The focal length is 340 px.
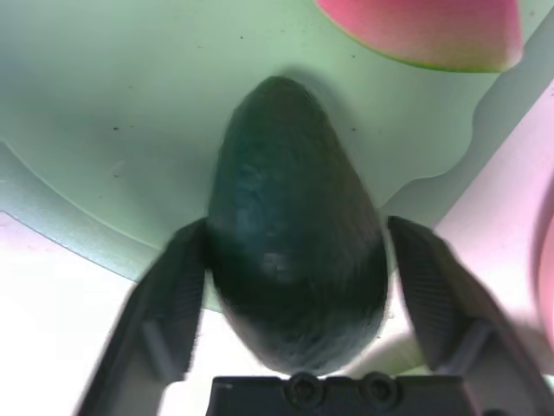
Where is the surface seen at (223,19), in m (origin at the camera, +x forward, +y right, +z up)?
(0.119, -0.017, 0.066)

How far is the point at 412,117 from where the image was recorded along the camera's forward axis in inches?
5.40

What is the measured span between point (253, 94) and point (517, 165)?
121mm

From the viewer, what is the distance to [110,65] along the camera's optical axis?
121mm

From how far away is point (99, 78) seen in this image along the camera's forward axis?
0.123m

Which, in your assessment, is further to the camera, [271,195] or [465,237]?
[465,237]

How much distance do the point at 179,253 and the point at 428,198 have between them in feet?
0.359

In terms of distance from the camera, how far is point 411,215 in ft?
0.493

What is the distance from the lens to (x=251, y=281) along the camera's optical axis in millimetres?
101

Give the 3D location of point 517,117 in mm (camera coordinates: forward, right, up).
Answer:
(142, 103, 38)

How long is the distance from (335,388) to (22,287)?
0.143m

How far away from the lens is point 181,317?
9.3 cm

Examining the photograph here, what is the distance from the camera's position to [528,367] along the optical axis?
0.070 meters

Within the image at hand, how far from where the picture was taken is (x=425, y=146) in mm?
143

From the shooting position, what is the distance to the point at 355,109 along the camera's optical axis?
5.25 inches

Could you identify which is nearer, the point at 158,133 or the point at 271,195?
the point at 271,195

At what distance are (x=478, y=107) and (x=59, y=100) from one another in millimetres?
164

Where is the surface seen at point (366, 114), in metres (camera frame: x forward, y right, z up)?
(0.134, 0.037, 0.037)

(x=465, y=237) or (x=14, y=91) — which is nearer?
(x=14, y=91)

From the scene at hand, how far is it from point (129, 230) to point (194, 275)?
5.2 cm

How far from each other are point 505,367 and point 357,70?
4.11 inches
